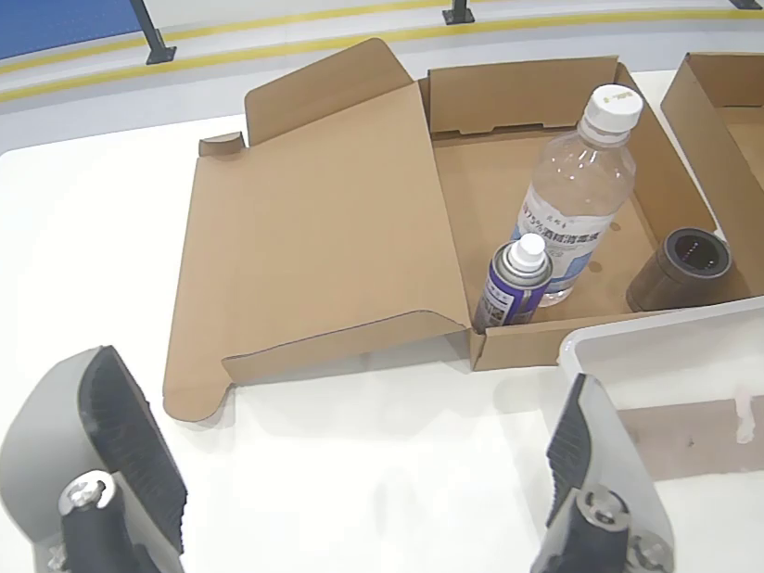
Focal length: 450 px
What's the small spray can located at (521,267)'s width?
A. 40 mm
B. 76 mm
A
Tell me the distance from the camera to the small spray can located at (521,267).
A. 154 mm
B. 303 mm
B
